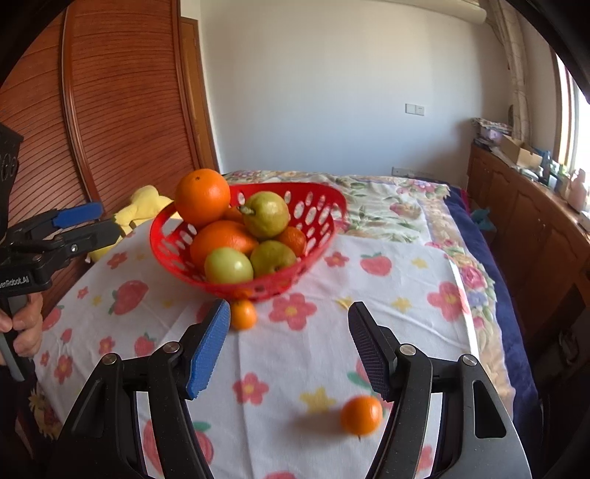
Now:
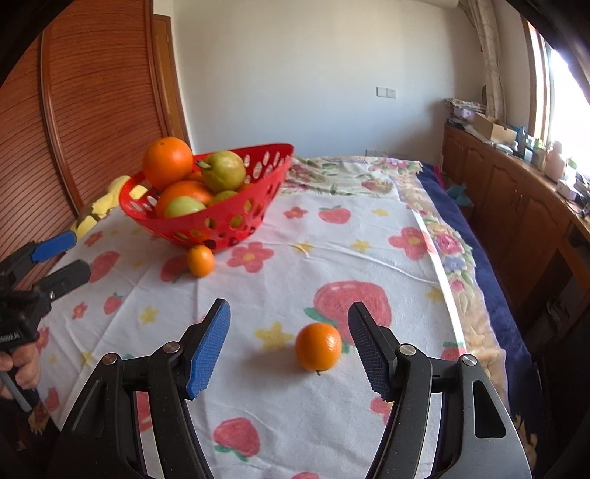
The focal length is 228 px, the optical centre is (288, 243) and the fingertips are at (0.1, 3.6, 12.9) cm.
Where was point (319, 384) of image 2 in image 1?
[357, 444]
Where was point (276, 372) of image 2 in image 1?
[319, 433]
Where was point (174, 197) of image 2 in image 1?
[214, 246]
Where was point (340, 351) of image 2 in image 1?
[380, 418]
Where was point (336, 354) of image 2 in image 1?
[377, 422]
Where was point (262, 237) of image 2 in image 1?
[304, 288]
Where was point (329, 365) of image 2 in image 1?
[370, 431]
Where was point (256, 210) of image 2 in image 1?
[303, 269]
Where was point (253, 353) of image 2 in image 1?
[298, 416]
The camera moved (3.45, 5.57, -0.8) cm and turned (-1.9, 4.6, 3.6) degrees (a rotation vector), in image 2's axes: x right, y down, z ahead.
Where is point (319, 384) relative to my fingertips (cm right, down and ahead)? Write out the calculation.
In image 1: (357, 444)
Lens distortion: too large to triangulate
Estimated depth ≈ 14.8 cm
Right of the camera ≈ 2.3 cm
Down from the camera ≈ 10.7 cm
From the fingertips = (right, down, depth) − fingertips = (2.3, 10.7, 14.8) − (0.1, 3.6, 12.9) = (2.2, 7.1, 1.9) cm
Between the fingers? no
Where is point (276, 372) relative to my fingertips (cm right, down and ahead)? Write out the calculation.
In image 1: (319, 433)
Lens distortion: too large to triangulate
Estimated depth ≈ 16.0 cm
Right of the camera ≈ -1.0 cm
Down from the camera ≈ 10.2 cm
From the fingertips = (right, down, depth) − fingertips = (-1.0, 10.2, 16.0) − (0.1, 3.6, 12.9) = (-1.1, 6.6, 3.1) cm
Between the fingers? no
